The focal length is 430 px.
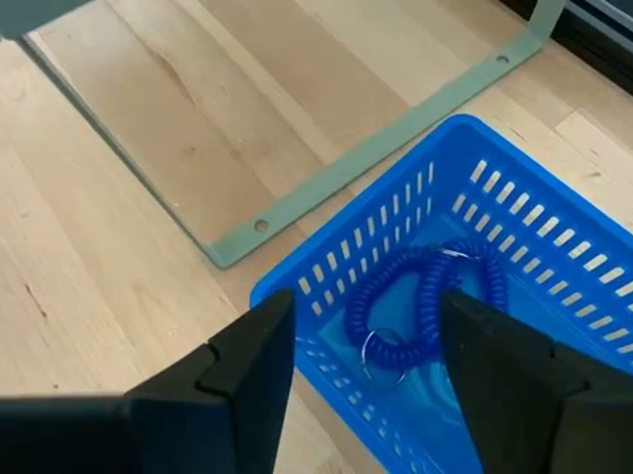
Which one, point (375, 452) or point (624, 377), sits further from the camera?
point (375, 452)

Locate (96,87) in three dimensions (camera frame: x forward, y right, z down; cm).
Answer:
(26.0, -13.1, -9.0)

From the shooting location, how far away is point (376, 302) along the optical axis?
0.645ft

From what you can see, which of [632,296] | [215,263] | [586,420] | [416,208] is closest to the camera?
[586,420]

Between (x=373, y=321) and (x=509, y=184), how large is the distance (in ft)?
0.270

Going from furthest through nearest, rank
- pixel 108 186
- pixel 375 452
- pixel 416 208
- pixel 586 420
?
pixel 108 186
pixel 416 208
pixel 375 452
pixel 586 420

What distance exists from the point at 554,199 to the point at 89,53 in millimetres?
277

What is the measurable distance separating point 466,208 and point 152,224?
0.511 feet

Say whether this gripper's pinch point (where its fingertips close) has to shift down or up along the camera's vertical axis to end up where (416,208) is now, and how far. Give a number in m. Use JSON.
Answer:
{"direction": "up", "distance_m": 0.031}

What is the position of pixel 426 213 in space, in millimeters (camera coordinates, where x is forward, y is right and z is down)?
(202, 53, -11)

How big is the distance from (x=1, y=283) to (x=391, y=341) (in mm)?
192

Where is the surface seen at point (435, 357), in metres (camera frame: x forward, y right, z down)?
(0.185, 0.052, 0.053)

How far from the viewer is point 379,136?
0.764 ft

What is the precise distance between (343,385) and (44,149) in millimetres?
212

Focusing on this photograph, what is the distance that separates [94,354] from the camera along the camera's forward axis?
0.199 meters

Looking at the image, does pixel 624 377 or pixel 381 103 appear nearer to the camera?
pixel 624 377

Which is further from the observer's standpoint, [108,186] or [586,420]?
[108,186]

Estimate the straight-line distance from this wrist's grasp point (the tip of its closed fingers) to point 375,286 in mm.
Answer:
87

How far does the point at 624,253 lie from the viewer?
0.145 m

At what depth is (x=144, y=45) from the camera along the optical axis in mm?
271

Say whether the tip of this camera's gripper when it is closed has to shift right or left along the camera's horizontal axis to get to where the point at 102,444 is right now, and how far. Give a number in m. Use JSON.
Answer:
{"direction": "left", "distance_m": 0.032}

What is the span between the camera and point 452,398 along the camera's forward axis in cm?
18.0

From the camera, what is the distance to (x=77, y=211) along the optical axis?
22.9cm

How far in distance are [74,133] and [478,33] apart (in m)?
0.246

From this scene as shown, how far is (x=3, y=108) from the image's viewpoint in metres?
0.258

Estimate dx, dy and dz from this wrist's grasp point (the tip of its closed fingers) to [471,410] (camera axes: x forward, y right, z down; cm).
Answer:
(-2.1, 1.8, 1.8)

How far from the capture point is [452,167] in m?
0.179
